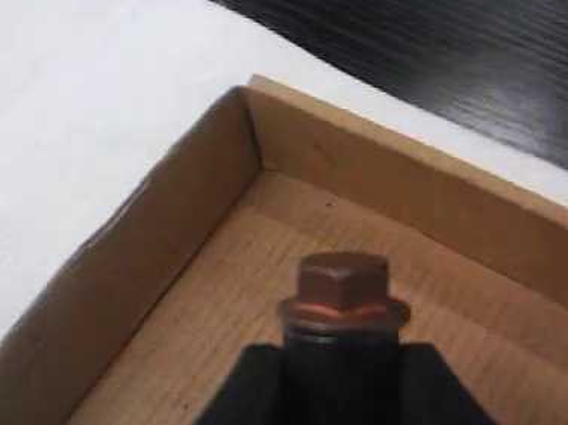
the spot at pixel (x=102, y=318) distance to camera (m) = 0.223
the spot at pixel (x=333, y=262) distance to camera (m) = 0.109
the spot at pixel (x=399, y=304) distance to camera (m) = 0.111
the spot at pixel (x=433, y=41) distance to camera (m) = 0.272
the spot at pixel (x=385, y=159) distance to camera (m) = 0.210
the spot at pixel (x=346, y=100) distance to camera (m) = 0.262
